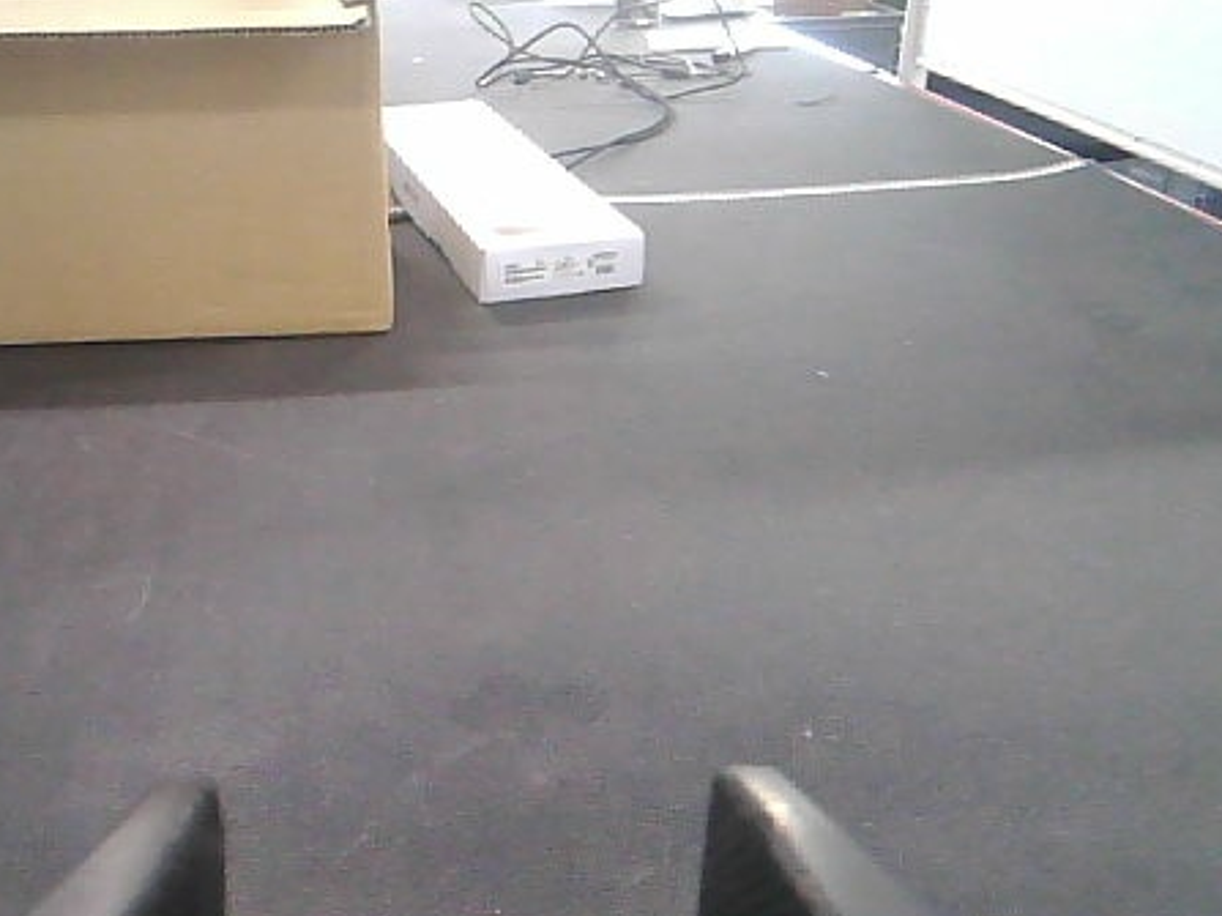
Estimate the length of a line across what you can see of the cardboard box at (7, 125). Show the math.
Real size ≈ 24.3 cm
Edges: (5, 1), (12, 340)
Size in pixels = √((12 − 5)² + (340 − 1)²) = 339 px
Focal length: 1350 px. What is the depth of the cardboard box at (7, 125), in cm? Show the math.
Distance from the camera = focal length × real size / size in pixels = 1350 × 24.3 / 339 = 96.8 cm
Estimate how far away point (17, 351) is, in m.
0.999
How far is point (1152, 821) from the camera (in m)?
0.522
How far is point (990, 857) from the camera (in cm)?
50.7
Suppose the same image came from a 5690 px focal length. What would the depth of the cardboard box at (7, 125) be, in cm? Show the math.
Distance from the camera = focal length × real size / size in pixels = 5690 × 24.3 / 339 = 407.9 cm
